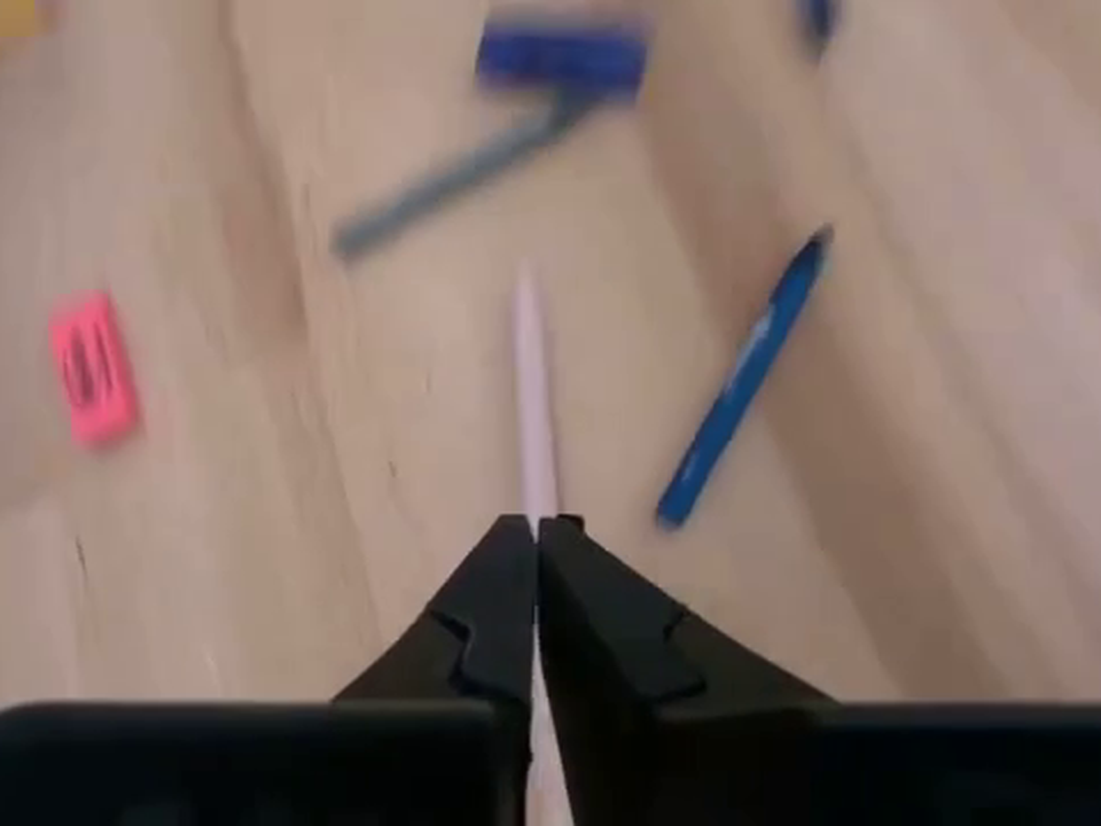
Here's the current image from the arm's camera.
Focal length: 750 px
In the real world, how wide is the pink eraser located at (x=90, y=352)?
2.3 centimetres.
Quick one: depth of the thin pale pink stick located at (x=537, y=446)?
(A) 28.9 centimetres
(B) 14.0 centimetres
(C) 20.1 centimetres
C
